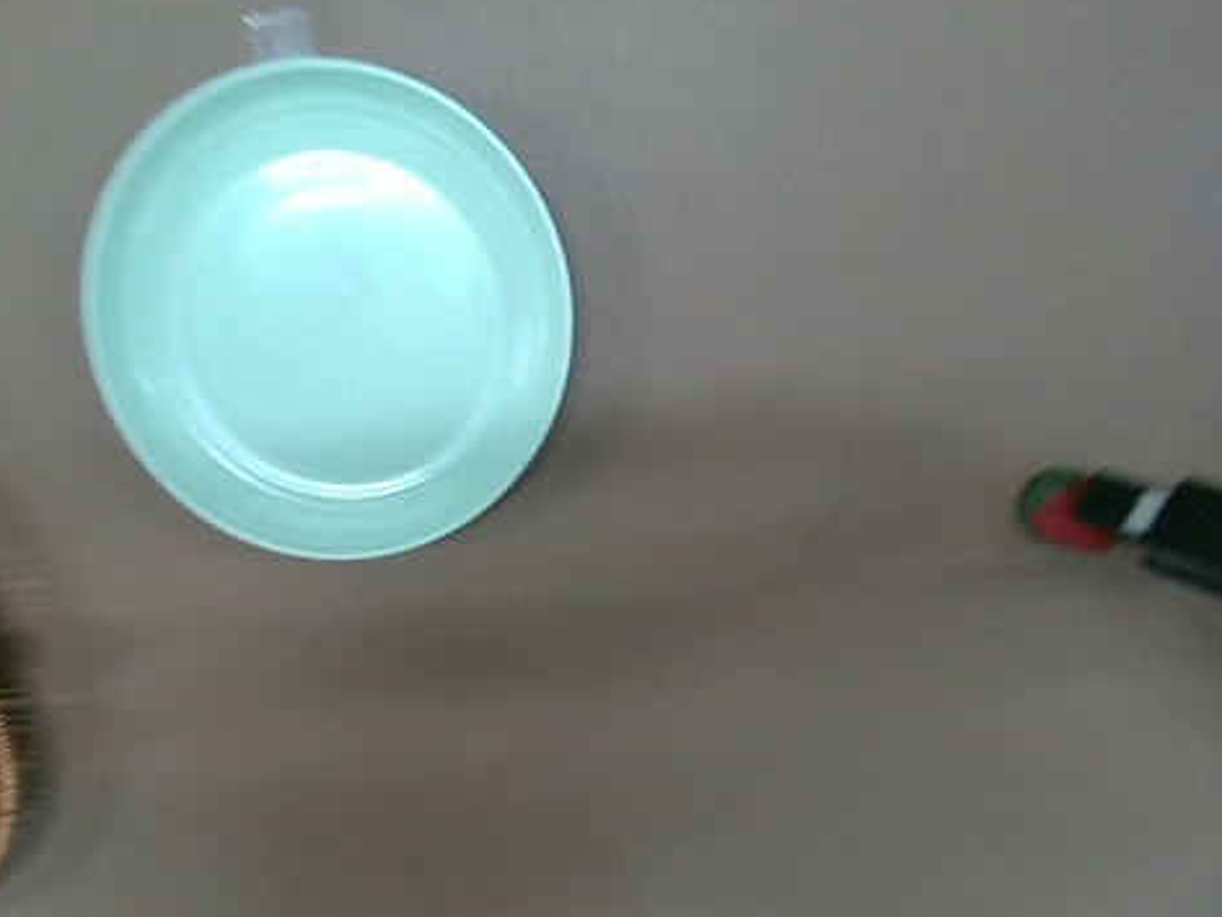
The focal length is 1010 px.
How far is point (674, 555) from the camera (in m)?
0.459
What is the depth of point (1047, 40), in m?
0.388
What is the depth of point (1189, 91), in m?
0.392
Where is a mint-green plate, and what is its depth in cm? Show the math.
Location: (327, 294)
Opposite edges: (327, 60), (327, 558)
Span in pixels = 558 − 60 = 498 px
Real span ≈ 19.7 cm
Depth = focal length × real span / span in pixels = 1010 × 19.7 / 498 = 40.0 cm
